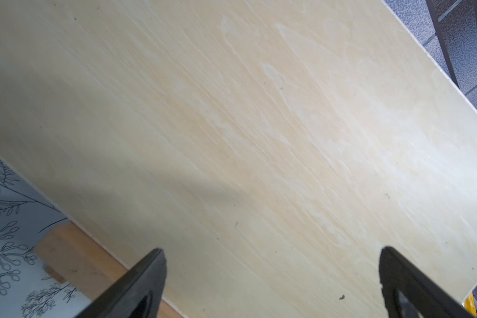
Give the horizontal offset in the image from the fingertips to the board at (225, 107).
a) 34 mm to the right b) 34 mm to the left
Answer:
b) 34 mm to the left
How far forward must the end effector still travel before its fingertips draw even with the board at (225, 107)?
a) 155 mm b) 95 mm c) 255 mm d) 58 mm
Answer:
b) 95 mm
What's the tool-frame vertical offset between the gripper's line and the board at (225, 107)?
a) 28 mm down b) 28 mm up
Answer:
b) 28 mm up
